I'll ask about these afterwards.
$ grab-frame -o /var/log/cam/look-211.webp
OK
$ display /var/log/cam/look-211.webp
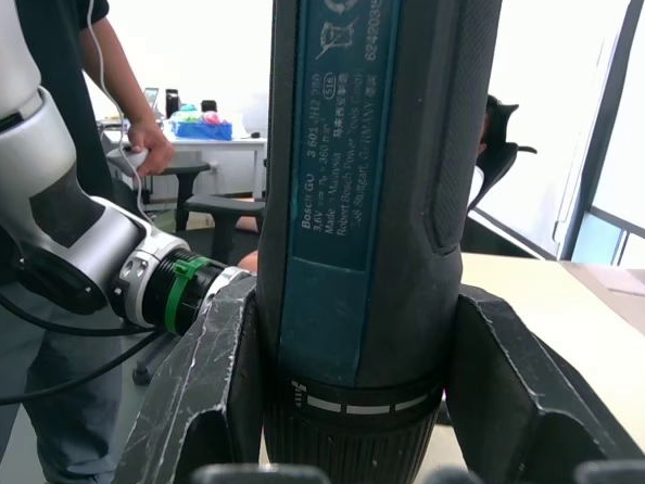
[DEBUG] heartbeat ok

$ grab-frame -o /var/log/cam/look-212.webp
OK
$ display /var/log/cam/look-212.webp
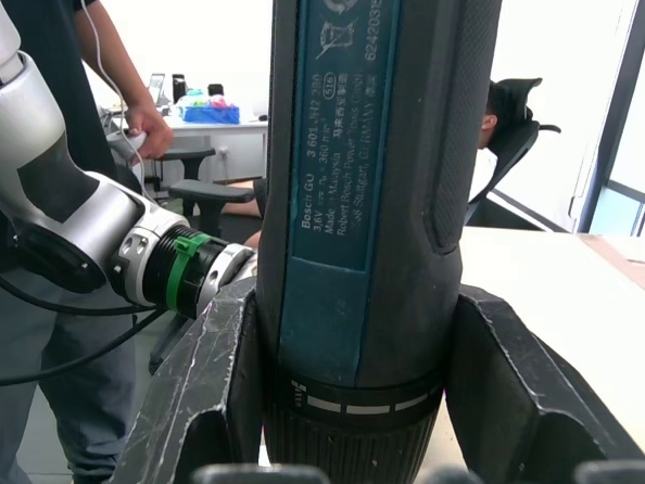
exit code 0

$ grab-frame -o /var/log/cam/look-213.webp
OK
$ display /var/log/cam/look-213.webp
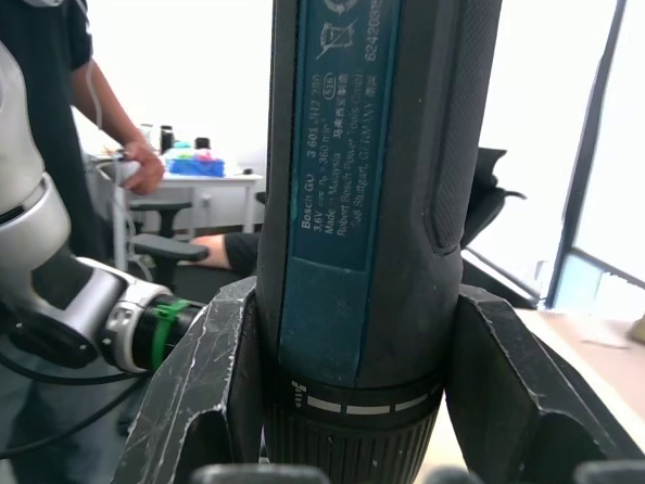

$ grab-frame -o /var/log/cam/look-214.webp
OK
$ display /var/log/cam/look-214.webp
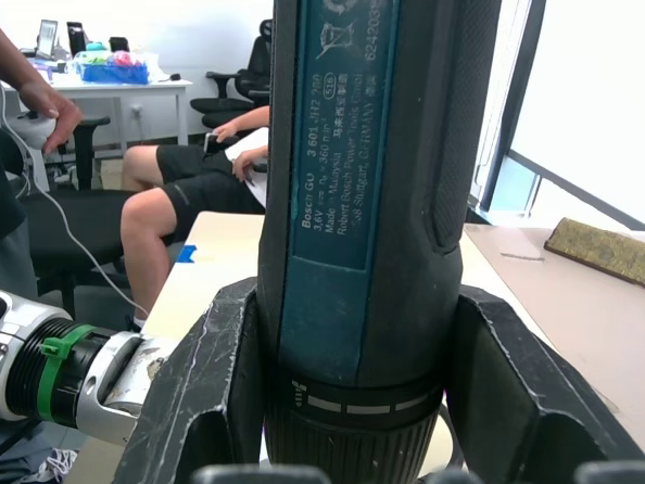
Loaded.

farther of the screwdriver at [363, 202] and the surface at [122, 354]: the surface at [122, 354]
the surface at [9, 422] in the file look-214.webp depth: 25.5 cm
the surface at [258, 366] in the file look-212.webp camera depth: 7.8 cm
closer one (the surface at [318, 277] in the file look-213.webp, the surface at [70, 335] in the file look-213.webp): the surface at [318, 277] in the file look-213.webp
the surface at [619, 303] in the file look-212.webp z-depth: 43.5 cm
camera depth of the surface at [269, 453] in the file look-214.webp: 9.1 cm
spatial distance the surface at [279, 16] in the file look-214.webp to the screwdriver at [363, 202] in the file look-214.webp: 3.0 cm
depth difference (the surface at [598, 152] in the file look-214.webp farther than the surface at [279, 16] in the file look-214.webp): 98.9 cm
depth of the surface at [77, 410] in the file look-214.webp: 22.0 cm
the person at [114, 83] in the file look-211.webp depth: 77.6 cm
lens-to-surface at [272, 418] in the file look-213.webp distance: 8.5 cm
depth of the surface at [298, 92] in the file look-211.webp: 6.2 cm
